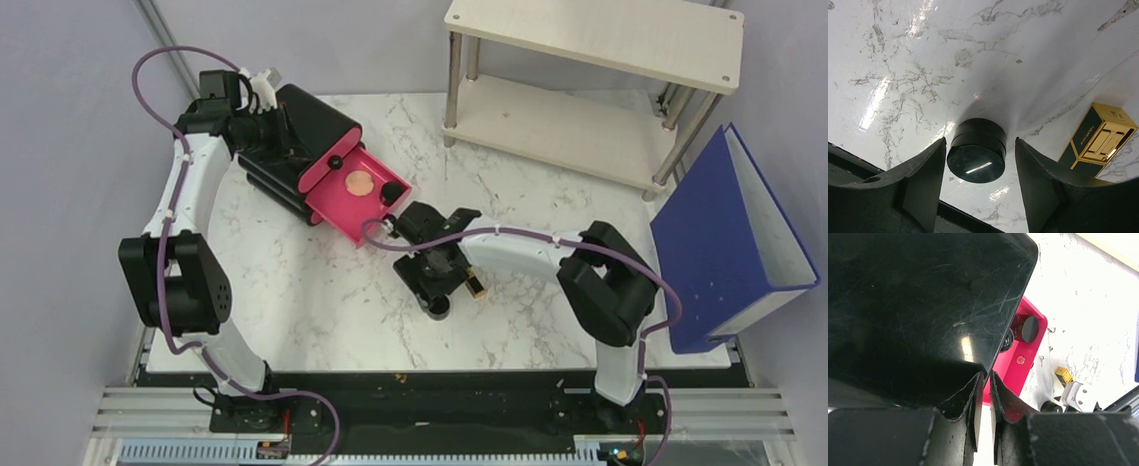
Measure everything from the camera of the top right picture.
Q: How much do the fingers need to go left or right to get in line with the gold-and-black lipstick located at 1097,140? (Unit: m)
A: right by 0.082
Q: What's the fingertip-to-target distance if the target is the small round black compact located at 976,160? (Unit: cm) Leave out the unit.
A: 1.5
